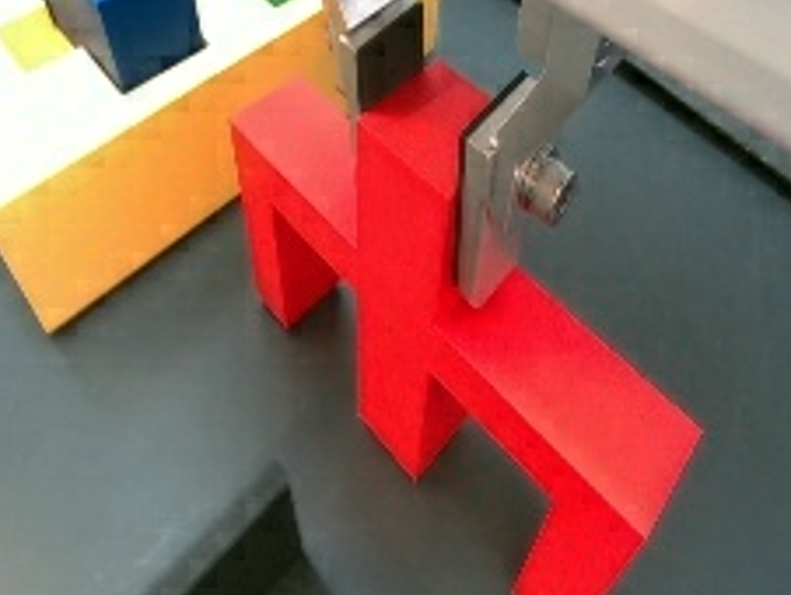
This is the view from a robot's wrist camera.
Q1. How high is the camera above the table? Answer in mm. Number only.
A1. 187

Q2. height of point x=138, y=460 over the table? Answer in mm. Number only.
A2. 0

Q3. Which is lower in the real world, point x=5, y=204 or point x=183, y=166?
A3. point x=183, y=166

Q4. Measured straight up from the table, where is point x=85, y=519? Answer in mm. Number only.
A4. 0

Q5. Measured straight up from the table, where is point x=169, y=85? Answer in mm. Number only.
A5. 53

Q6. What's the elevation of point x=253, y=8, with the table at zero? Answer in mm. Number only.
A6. 53

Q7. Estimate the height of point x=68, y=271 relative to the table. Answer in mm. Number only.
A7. 21

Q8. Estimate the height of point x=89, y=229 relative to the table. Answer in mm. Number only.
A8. 29

